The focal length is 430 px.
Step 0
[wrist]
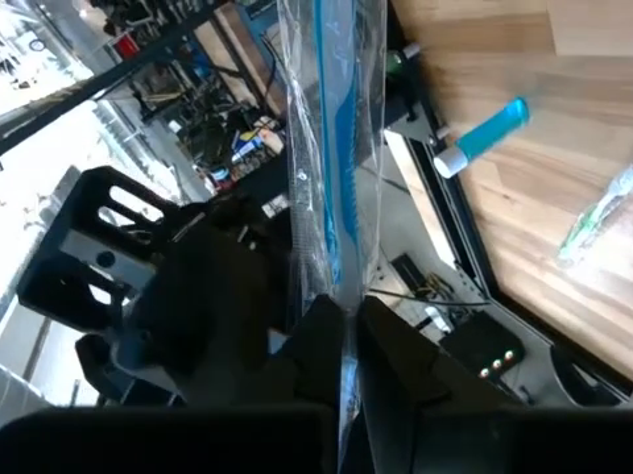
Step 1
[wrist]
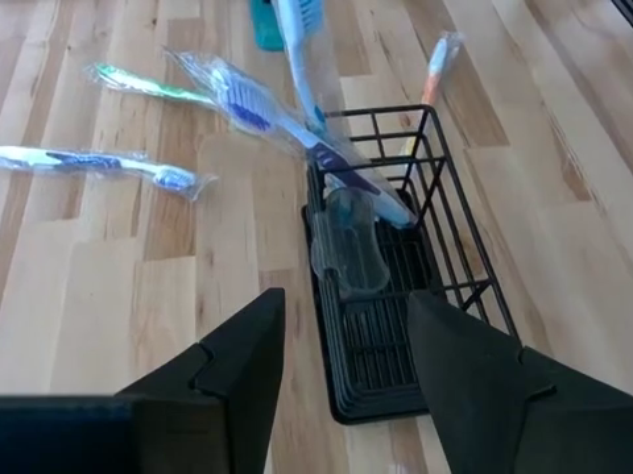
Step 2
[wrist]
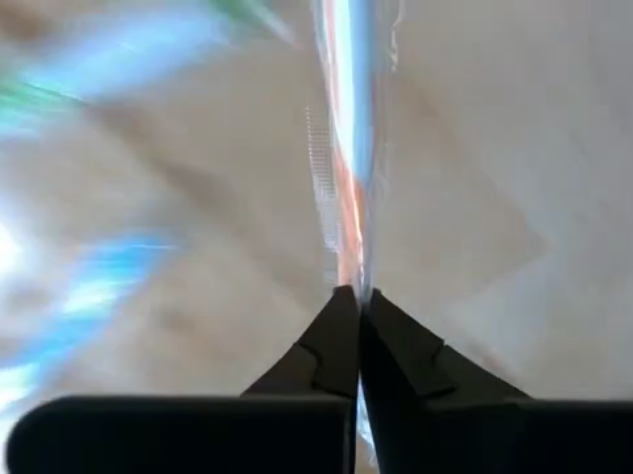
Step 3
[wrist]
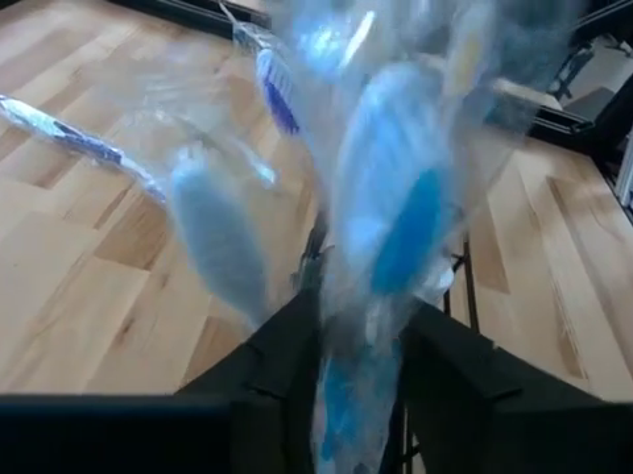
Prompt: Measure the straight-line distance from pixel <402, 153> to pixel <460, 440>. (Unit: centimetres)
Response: 5.3 centimeters

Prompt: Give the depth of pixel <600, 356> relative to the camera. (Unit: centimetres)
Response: 32.1 centimeters

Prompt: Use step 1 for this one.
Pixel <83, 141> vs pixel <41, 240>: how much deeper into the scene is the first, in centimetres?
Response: 5.0 centimeters

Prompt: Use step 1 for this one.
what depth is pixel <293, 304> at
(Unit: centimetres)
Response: 29.1 centimeters

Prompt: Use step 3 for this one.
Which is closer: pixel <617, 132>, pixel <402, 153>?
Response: pixel <402, 153>

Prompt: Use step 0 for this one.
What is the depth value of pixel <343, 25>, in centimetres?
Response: 9.1 centimeters

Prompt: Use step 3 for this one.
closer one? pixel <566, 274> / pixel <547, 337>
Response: pixel <547, 337>

